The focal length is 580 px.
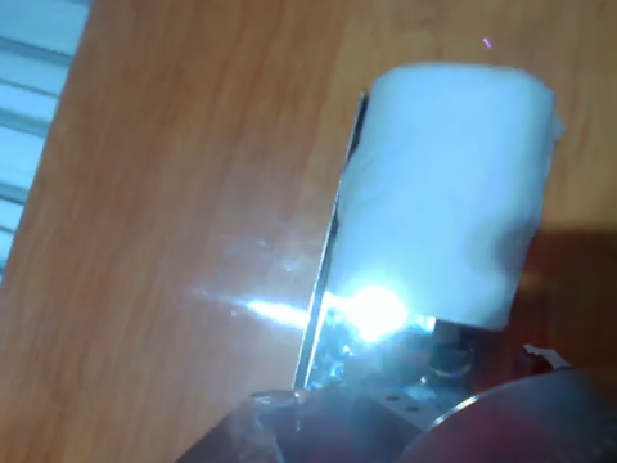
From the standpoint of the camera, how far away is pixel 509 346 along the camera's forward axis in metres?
0.330

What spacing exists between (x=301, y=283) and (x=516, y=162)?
15.7 centimetres

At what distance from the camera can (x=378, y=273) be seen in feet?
0.774

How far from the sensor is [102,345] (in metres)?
0.362

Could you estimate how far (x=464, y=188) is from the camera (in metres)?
0.230

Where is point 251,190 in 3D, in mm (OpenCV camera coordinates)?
(-35, -25, 359)

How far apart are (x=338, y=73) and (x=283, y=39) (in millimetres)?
41

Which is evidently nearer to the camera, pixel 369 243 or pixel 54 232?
pixel 369 243

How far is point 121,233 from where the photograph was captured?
0.367 meters

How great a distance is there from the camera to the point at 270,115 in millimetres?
362

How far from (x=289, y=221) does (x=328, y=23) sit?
0.410 ft

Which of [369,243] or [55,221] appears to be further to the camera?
[55,221]

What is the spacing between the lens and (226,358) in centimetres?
35.2

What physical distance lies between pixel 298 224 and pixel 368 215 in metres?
0.112

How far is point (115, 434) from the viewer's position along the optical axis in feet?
1.171

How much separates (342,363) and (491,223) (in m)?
0.145

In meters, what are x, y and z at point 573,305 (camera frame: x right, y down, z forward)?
(0.153, 0.043, 0.328)

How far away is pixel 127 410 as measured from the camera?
0.357m

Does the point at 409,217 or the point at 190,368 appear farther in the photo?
the point at 190,368

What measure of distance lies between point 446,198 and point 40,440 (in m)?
0.289

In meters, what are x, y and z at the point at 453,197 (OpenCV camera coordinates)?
(0.058, -0.014, 0.230)
